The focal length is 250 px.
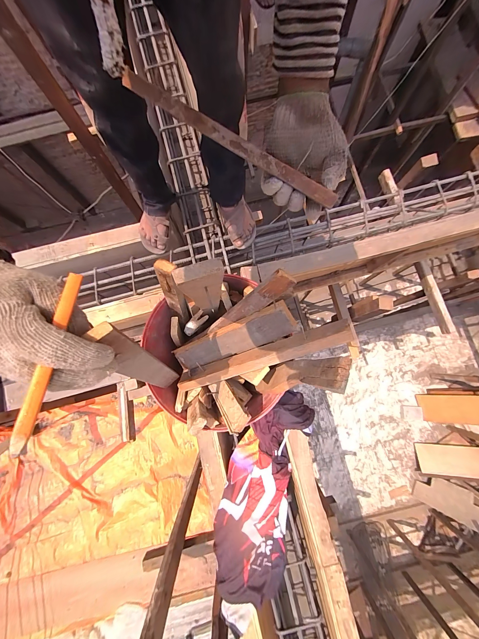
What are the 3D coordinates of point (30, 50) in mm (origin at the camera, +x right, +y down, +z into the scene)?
(-800, -1032, 964)

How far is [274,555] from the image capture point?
0.771 meters

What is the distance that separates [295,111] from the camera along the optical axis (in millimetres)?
327

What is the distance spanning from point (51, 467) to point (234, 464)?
7.181ft

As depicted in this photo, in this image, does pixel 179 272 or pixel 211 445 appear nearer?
pixel 179 272

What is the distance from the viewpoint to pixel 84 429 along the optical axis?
219.9cm

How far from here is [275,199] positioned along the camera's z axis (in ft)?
1.276

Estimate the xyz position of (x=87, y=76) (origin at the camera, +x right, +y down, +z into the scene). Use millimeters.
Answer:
(-289, -463, 478)

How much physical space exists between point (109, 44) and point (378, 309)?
3.753 ft

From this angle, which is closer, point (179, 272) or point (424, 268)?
point (179, 272)

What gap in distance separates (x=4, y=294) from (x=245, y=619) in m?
1.042

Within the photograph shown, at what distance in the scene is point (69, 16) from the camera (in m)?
0.402

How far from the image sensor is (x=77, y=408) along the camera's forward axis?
7.224 ft

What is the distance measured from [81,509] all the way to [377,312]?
2.663 meters

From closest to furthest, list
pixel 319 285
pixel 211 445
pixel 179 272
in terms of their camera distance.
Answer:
pixel 179 272 → pixel 211 445 → pixel 319 285

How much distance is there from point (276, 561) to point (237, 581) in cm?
12.9

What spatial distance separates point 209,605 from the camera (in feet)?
6.336

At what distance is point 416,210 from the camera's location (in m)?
1.181

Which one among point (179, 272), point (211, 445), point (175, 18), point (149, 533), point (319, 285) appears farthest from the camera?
point (149, 533)

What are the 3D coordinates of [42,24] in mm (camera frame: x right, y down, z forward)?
(-329, -493, 420)

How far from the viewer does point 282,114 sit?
33.6 centimetres

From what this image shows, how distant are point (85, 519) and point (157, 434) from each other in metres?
0.849

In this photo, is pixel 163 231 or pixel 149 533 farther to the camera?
pixel 149 533
